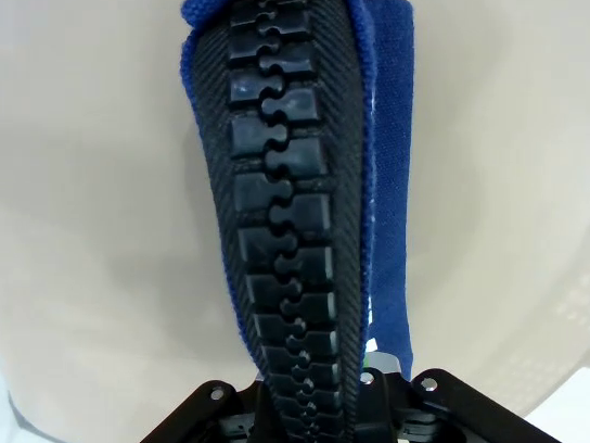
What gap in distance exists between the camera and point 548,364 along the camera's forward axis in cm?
22.6

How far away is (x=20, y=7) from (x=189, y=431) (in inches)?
6.73

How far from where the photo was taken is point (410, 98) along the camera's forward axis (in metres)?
0.131

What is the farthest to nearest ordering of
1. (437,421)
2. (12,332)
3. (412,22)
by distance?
(12,332) > (412,22) > (437,421)

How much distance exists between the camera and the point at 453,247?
0.175 m

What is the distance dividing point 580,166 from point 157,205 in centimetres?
19.7

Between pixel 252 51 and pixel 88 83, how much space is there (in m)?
0.118

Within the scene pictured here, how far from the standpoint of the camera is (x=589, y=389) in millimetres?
245

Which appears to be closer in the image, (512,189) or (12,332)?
(512,189)

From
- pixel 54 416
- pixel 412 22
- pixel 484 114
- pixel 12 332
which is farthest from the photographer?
pixel 54 416

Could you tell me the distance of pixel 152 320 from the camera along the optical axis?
206 millimetres

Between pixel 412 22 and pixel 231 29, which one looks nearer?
pixel 231 29

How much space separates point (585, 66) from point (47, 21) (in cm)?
22.4

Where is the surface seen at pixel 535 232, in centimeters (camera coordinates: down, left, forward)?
(0.5, -11.8, 16.9)

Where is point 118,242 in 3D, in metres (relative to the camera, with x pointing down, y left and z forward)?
(0.010, 0.086, 0.178)

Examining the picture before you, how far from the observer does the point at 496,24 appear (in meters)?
0.122

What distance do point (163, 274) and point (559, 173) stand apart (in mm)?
197

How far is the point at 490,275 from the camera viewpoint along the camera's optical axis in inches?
7.23

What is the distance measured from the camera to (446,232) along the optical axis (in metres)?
0.171

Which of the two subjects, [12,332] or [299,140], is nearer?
[299,140]

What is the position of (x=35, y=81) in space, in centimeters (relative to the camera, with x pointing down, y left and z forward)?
(-6.0, 11.2, 13.6)

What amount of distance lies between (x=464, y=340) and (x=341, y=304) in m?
0.183

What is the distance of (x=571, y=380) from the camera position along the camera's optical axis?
0.775 feet
